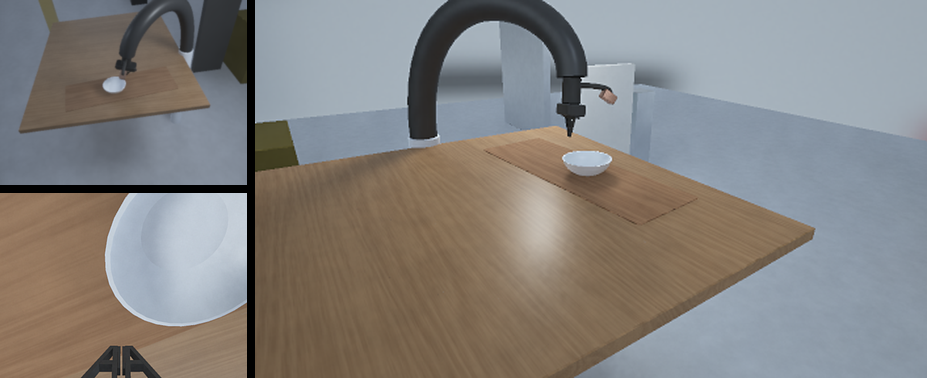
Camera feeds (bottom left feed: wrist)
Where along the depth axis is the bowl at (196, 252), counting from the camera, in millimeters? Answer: About 191mm.
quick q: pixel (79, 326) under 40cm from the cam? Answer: Yes.
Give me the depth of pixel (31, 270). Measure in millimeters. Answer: Somewhere near 182mm.
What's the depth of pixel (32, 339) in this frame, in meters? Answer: That's 0.223m.
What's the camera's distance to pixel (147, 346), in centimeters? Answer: Close to 25.4cm.
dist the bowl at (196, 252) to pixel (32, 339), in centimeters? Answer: The distance is about 16.1cm.
